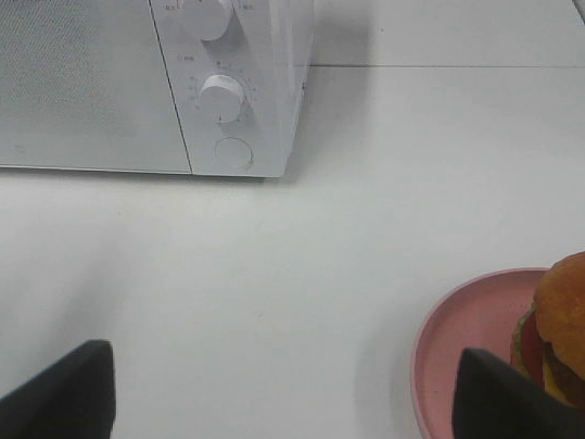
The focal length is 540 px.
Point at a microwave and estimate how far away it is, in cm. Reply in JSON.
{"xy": [117, 86], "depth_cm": 47.2}
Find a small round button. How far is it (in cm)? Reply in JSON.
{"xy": [232, 151], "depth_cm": 51.2}
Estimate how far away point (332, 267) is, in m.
0.46
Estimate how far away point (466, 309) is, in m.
0.40
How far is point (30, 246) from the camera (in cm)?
51.7
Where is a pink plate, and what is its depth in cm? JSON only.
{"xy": [479, 315], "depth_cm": 39.6}
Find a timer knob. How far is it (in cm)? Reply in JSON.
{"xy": [206, 19], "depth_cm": 40.3}
